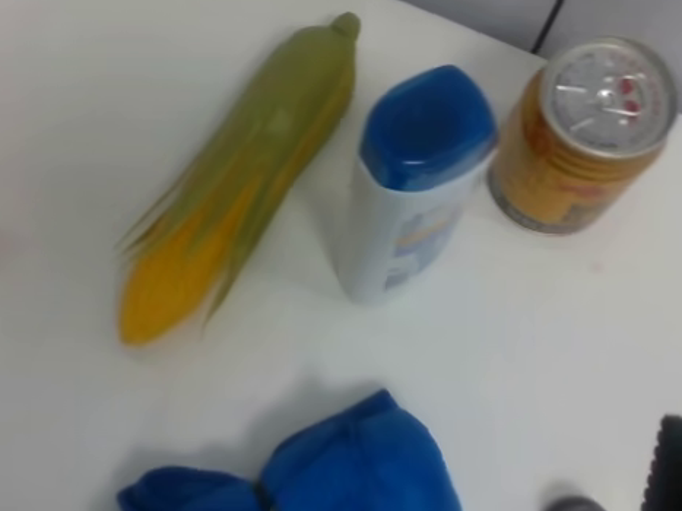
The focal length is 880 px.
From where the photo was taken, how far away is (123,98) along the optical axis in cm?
45.9

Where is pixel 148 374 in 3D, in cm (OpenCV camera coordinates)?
(-9.1, 5.6, 41.1)

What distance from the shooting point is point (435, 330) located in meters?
0.43

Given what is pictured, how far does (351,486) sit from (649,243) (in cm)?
20.4

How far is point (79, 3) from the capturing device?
0.48m

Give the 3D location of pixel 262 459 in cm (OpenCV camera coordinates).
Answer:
(-3.6, 9.3, 40.1)

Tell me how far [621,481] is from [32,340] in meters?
0.28

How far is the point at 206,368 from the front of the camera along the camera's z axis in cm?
41.4

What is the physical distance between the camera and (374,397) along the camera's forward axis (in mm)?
403

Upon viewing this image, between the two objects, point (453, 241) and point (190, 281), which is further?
point (453, 241)

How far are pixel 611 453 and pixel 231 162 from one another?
220 mm

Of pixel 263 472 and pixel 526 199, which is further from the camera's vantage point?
pixel 526 199

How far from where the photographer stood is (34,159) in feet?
1.46

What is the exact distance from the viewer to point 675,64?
1.533ft

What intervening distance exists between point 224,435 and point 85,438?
6.4 cm

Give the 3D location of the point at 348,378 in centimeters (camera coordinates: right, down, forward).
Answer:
(0.3, 5.8, 41.6)

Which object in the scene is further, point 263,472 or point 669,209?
point 669,209

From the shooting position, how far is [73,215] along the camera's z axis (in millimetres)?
436

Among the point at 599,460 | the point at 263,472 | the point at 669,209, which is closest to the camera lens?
the point at 263,472

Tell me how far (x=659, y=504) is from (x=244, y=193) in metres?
0.31

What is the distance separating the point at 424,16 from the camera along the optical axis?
483mm

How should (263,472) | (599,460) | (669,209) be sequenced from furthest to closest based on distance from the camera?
(669,209) → (599,460) → (263,472)

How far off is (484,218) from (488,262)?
2.3cm
